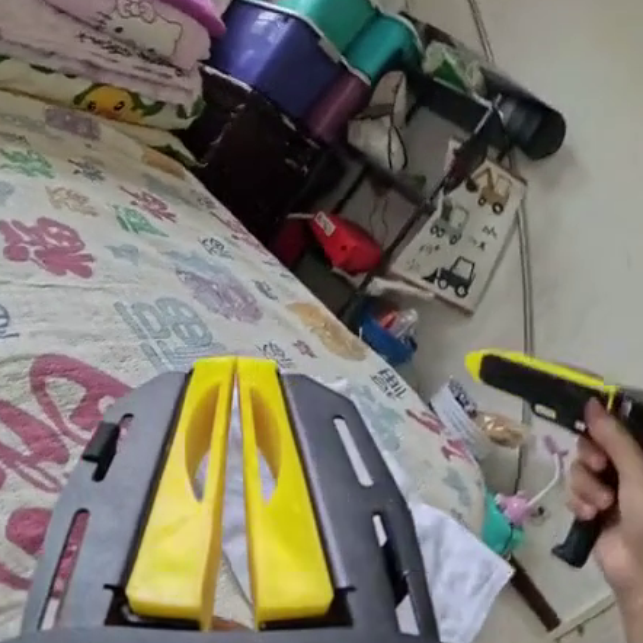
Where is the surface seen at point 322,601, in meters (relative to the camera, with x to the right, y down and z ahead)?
(0.002, 0.047, 0.059)

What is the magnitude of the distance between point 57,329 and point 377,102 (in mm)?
2128

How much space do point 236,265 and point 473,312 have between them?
1672 millimetres

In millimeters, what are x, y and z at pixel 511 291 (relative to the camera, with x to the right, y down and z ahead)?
(1065, -174, 2199)

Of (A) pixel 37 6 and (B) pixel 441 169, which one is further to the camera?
(B) pixel 441 169

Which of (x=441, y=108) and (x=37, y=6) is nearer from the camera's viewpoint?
(x=37, y=6)

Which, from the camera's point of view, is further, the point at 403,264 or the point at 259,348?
the point at 403,264

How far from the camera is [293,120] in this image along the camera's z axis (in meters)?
1.955

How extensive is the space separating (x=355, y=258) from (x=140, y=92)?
4.144ft

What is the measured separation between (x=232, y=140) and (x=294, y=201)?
23.52 inches

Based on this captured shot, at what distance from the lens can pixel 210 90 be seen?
5.448 ft

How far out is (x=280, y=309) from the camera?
0.983 meters

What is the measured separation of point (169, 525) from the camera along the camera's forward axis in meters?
0.066

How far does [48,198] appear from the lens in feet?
2.048

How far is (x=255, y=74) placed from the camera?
1.694 meters

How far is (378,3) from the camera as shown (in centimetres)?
179.6

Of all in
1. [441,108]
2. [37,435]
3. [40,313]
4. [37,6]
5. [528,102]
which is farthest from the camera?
[441,108]

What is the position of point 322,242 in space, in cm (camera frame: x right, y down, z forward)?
(1.1, -40.3, 208.2)

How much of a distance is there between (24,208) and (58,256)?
0.437 feet

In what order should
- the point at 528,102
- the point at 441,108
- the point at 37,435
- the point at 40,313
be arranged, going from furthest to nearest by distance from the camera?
the point at 441,108, the point at 528,102, the point at 40,313, the point at 37,435

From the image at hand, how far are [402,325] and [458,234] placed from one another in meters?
0.580

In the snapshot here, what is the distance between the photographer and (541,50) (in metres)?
1.981

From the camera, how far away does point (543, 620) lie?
200.4cm
